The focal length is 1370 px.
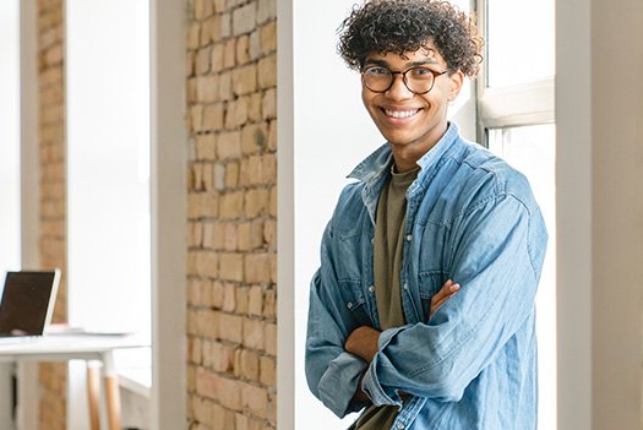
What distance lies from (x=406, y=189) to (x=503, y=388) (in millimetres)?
394

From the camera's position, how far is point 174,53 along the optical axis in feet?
13.3

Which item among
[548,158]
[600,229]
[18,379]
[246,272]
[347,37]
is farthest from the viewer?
[18,379]

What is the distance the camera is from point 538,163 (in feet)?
9.85

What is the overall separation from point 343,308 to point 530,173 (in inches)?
27.8

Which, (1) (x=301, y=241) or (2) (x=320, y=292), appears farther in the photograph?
(1) (x=301, y=241)

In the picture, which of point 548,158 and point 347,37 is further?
point 548,158

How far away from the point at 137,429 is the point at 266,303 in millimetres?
1927

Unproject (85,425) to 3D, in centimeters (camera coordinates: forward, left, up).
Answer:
(559, 97, -87)

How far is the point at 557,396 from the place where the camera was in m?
2.07

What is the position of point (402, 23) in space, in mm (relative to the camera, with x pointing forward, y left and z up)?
(2385, -140, 331)

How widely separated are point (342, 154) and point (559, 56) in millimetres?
1144

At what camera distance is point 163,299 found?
4068 mm

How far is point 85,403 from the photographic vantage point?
5601 mm

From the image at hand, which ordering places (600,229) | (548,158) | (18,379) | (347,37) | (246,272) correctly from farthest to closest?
(18,379) > (246,272) > (548,158) > (347,37) > (600,229)

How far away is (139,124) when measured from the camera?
19.0ft

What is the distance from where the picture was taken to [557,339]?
6.81ft

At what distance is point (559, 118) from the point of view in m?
2.06

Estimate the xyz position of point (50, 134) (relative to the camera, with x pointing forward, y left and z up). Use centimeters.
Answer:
(610, 121, 36)

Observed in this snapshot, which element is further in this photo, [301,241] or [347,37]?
[301,241]

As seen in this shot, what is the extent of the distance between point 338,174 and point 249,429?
2.59 ft

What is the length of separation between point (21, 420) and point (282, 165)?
3.82 m

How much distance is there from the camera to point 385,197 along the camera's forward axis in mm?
2485
